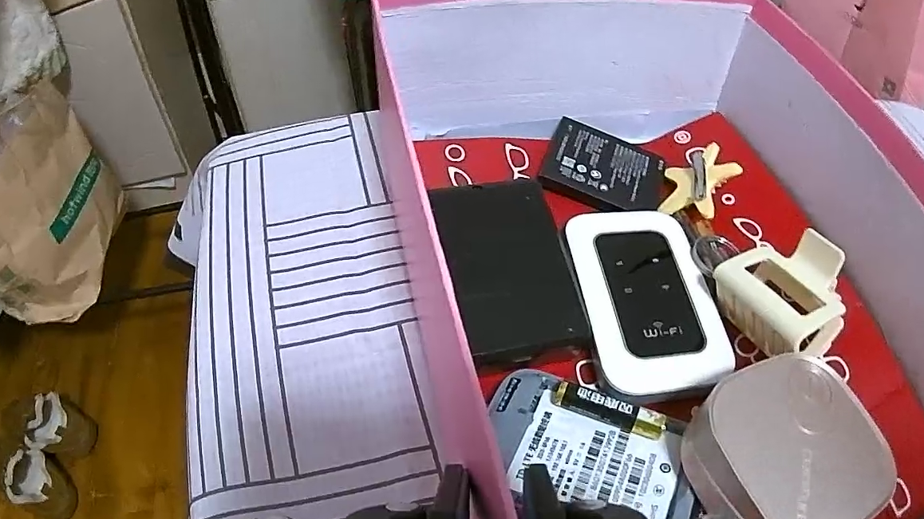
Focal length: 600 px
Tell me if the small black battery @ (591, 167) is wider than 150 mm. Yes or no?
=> no
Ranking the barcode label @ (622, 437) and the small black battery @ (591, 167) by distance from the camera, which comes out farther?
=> Between the barcode label @ (622, 437) and the small black battery @ (591, 167), the object deeper in the scene is the small black battery.
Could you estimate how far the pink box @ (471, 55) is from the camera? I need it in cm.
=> From where the picture was taken, the pink box @ (471, 55) is about 26.7 cm away.
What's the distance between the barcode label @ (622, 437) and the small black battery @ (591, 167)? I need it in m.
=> The small black battery @ (591, 167) lies at a distance from the barcode label @ (622, 437) of about 0.152 m.
